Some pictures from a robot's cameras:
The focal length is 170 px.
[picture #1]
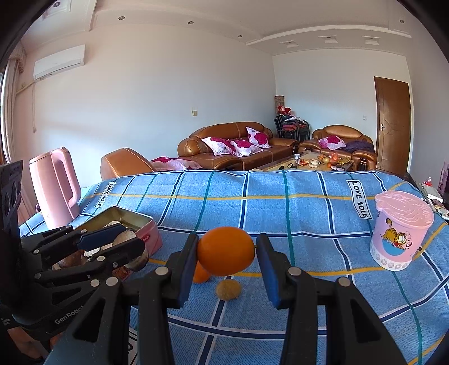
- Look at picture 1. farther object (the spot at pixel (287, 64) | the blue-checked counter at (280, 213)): The spot at pixel (287, 64).
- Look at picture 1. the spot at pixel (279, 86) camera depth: 3.67 meters.
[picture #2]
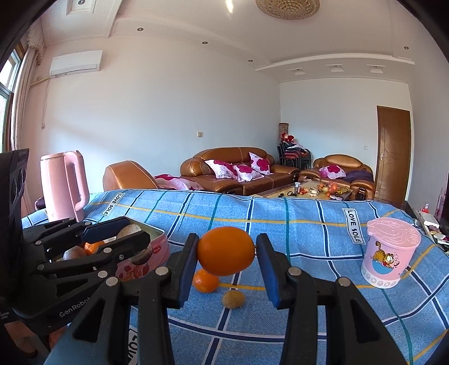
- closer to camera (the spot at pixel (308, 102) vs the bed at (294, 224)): The bed at (294, 224).
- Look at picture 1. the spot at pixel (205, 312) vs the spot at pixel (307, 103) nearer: The spot at pixel (205, 312).
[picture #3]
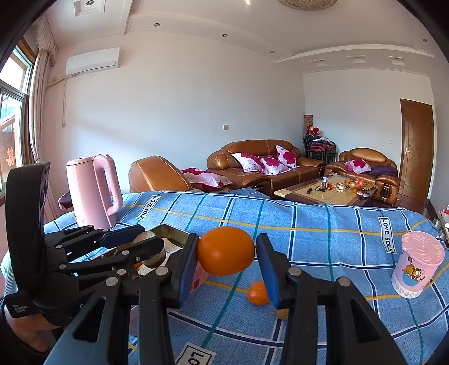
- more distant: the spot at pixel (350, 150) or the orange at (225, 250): The spot at pixel (350, 150).
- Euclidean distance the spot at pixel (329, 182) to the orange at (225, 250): 1.90 meters.
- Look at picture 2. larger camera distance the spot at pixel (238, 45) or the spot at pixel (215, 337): The spot at pixel (238, 45).
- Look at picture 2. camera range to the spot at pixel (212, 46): 2.31 meters.
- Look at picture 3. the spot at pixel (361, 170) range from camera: 2.34 meters.
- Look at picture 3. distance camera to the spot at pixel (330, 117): 3.28 meters.
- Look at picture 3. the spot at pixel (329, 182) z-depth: 1.63 meters.
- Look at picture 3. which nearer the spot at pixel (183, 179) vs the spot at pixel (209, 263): The spot at pixel (209, 263).
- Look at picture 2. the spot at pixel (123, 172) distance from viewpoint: 1.14 meters.
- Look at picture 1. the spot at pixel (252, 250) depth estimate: 0.11 meters.
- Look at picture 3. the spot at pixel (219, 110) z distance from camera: 2.59 meters.
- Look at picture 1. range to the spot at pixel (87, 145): 1.62 meters.
